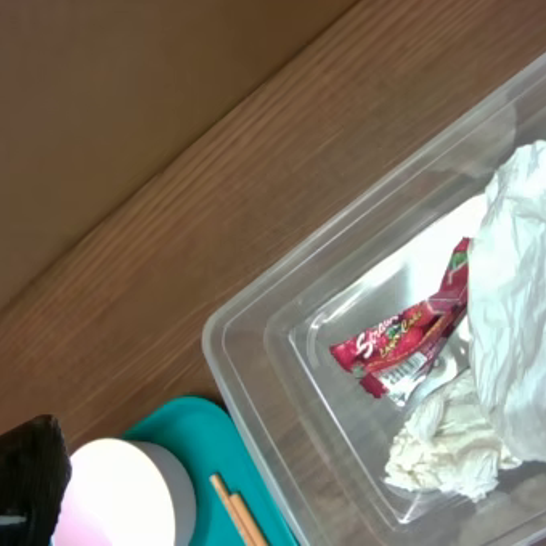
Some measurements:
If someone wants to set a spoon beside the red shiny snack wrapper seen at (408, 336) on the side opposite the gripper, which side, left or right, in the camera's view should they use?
right
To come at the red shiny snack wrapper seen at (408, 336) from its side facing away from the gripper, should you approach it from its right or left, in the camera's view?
right
